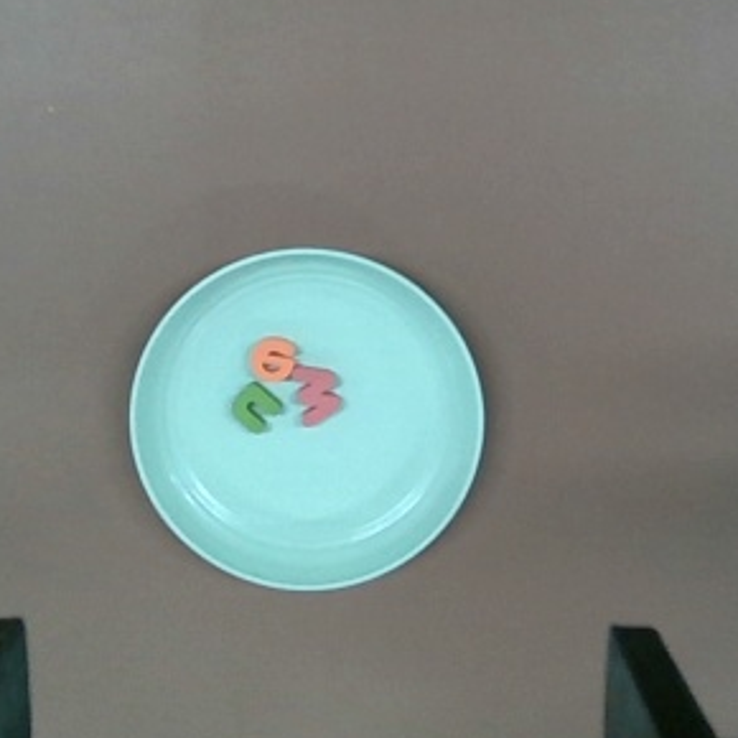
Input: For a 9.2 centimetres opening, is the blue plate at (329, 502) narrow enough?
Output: No
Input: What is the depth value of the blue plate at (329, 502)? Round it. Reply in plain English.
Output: Close to 58 centimetres.
